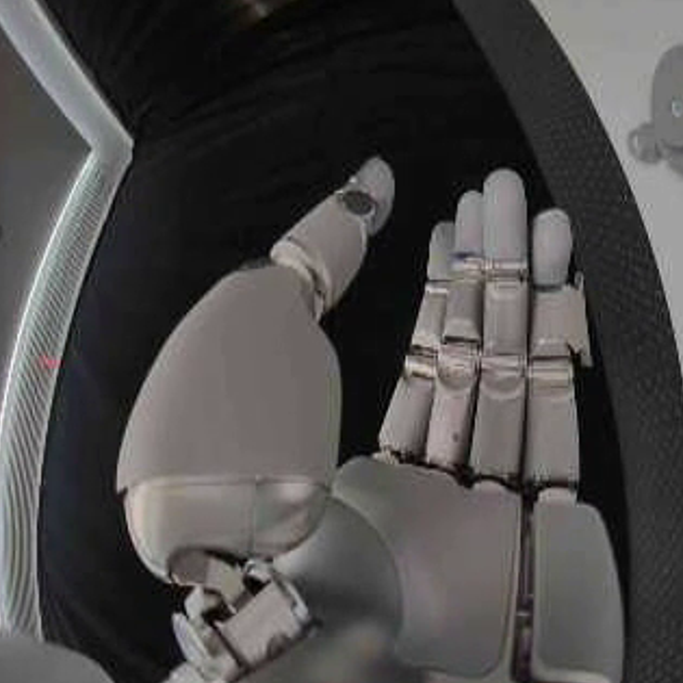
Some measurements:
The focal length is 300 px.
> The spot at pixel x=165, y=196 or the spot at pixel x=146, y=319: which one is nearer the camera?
the spot at pixel x=146, y=319
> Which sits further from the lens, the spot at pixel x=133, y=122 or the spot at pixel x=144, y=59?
the spot at pixel x=133, y=122
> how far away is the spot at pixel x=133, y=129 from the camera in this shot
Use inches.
51.8 inches
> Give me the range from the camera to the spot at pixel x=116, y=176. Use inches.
51.9 inches
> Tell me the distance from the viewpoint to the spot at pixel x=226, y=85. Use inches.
47.0 inches
